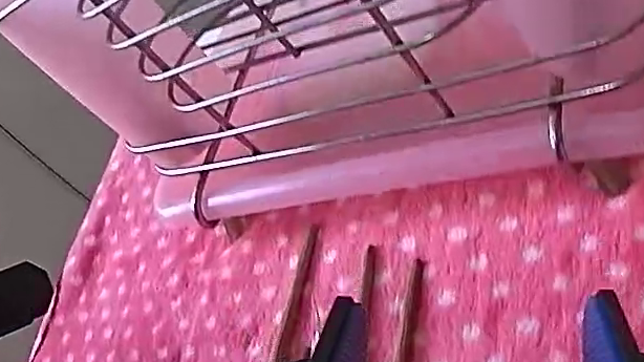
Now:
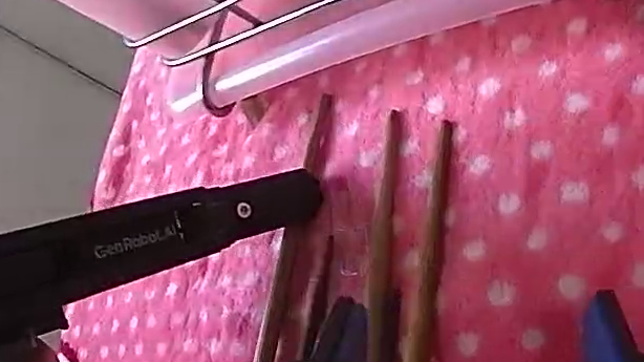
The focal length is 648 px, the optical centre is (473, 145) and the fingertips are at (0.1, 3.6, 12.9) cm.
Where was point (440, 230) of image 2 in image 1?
[409, 350]
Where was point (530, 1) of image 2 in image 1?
[500, 169]
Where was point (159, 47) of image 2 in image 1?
[157, 157]
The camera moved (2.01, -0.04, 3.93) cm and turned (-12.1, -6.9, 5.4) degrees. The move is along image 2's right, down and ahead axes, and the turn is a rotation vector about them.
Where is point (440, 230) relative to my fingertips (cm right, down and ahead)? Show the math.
In image 1: (409, 350)
Lens distortion: small
Without the rotation = (409, 350) rotated by (12.1, 6.9, -5.4) degrees = (501, 208)
Parallax in x = 501 - 440 = 61 px
Pixels from centre = 501 - 473 = 28 px
Depth = (focal length * move right - pixels from centre * move ahead) / parallax = (648 * 2.01 - 28 * 3.93) / 61 = (1302.48 - 110.04) / 61 = 1192.44 / 61 = 19.5 cm
Right of the camera = (x - centre x) * depth / focal length = (440 - 473) * 19.5 / 648 = -1.0 cm
Down from the camera = (y - centre y) * depth / focal length = (230 - 145) * 19.5 / 648 = 2.6 cm
From the fingertips = (right, down, depth) - fingertips = (-1.0, 2.6, 19.5) - (0.1, 3.6, 12.9) = (-1.1, -1.0, 6.6) cm
Between the fingers? no
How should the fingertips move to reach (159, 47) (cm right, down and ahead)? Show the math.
In image 1: (157, 157)
Lens distortion: noticeable, but triangulation still works here
Without the rotation = (157, 157) rotated by (12.1, 6.9, -5.4) degrees = (241, 47)
Parallax in x = 241 - 159 = 82 px
Pixels from centre = 241 - 473 = -232 px
Depth = (focal length * move right - pixels from centre * move ahead) / parallax = (648 * 2.01 - (-232) * 3.93) / 82 = (1302.48 - (-911.76)) / 82 = 2214.24 / 82 = 27.0 cm
Right of the camera ~ -14.4 cm
Down from the camera ~ -4.5 cm
From the fingertips = (right, down, depth) - fingertips = (-14.4, -4.5, 27.0) - (0.1, 3.6, 12.9) = (-14.5, -8.1, 14.1) cm
Between the fingers? no
